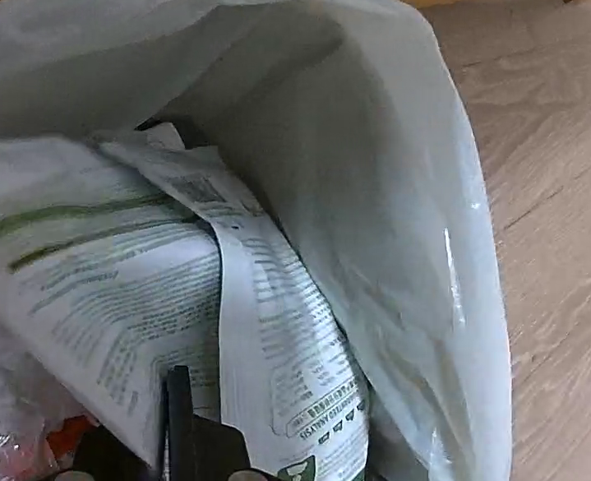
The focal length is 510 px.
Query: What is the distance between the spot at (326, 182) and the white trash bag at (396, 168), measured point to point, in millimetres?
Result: 23
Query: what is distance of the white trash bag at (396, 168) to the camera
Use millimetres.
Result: 109
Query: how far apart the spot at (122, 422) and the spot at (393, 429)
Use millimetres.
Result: 80
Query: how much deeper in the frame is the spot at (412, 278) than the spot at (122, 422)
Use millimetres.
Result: 31
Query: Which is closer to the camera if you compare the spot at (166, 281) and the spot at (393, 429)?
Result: spot at (166, 281)
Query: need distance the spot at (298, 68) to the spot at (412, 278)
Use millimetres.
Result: 56
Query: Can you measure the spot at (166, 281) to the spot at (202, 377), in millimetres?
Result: 23
